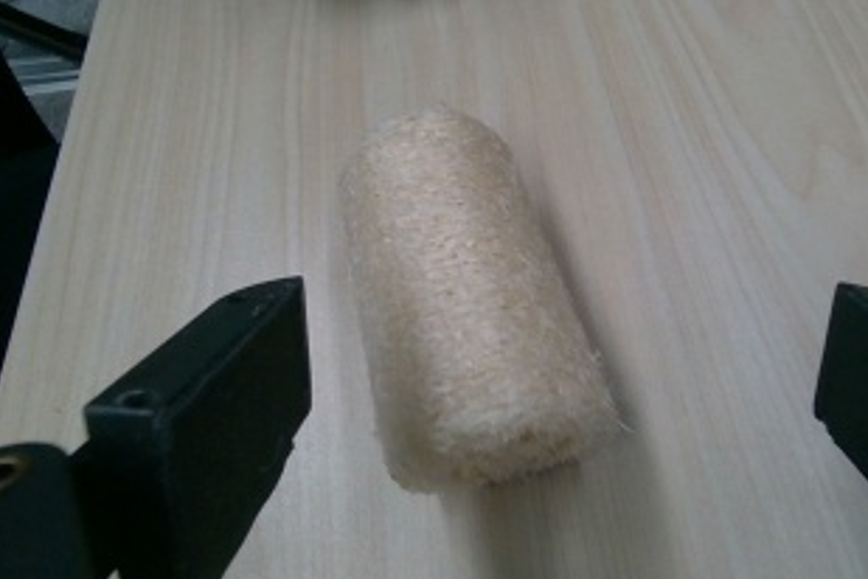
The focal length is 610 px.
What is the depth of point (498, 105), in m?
0.206
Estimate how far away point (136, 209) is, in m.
0.195
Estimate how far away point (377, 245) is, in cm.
13.1
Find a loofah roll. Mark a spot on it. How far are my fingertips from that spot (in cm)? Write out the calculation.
Where the fingertips would meet: at (550, 296), depth: about 11.2 cm
Loofah roll: at (470, 296), depth: about 11.8 cm
Forward = object depth - fingertip depth = 11.8 - 11.2 = 0.6 cm
Right of the fingertips: about -1.5 cm
Down from the fingertips: about 0.0 cm
Distance = sqrt(forward^2 + right^2 + down^2) = sqrt(0.6^2 + (-1.5)^2 + 0.0^2) = 1.6 cm
